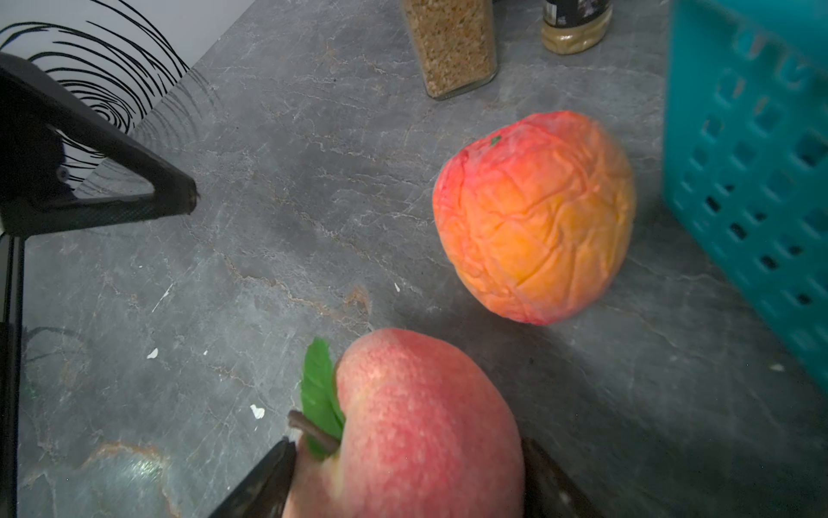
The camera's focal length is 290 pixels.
### how far is the teal basket at pixel (746, 119) from the green leaf at pixel (320, 403) in real life
13.5cm.

### Give me the depth of the teal basket.
6.9cm.

### From this vantage point, how far off is the green leaf at pixel (320, 403)?
9.4cm.

### What's the overall length of the green leaf at pixel (320, 403)?
3.0cm.

